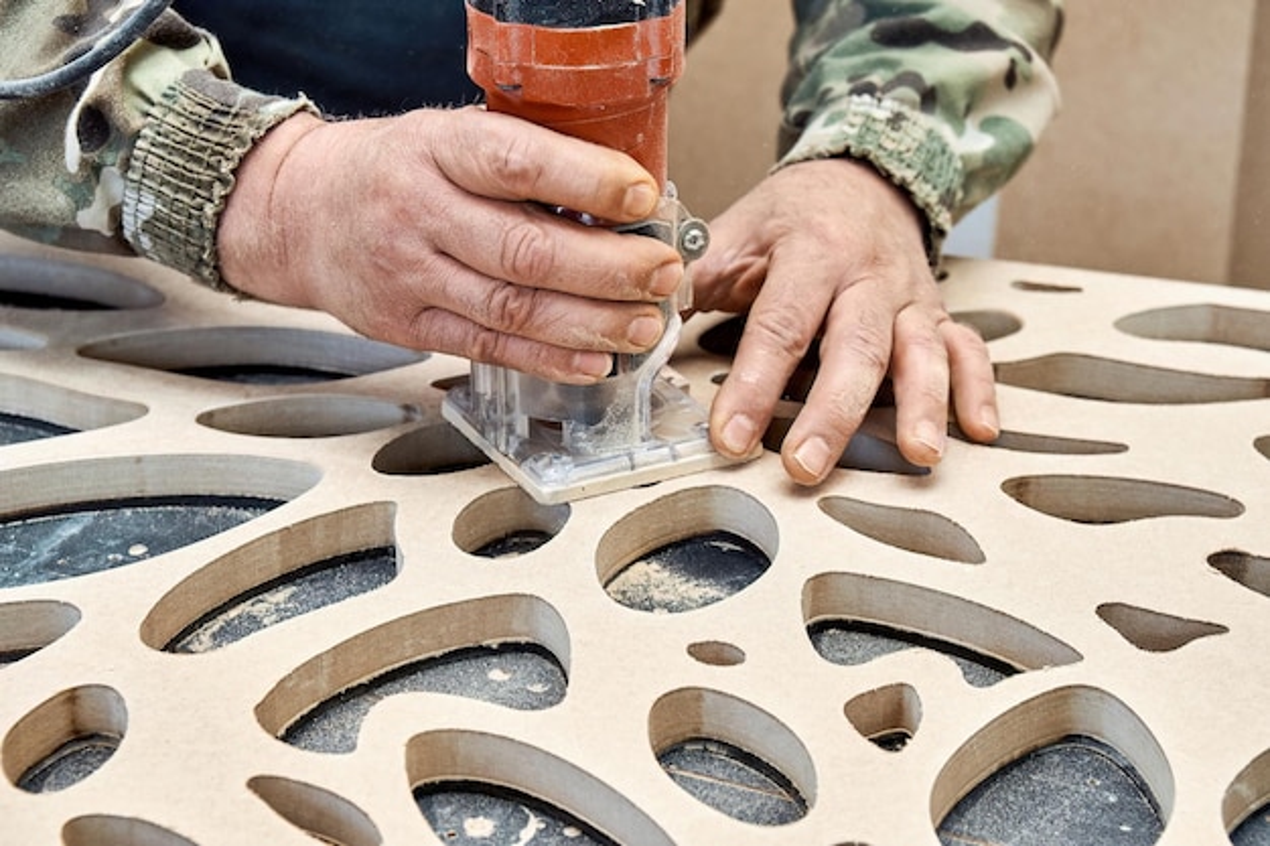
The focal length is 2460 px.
Prompt: i need the depth for the knitted cuff located at <193, 169>
Give it in inches. Answer in a sentence.
Response: The knitted cuff located at <193, 169> is at a depth of 36.2 in.

Prompt: depth from camera for the transparent router base
Give it in inches. Answer in a sentence.
Response: The estimated depth of the transparent router base from the camera is 34.4 in.

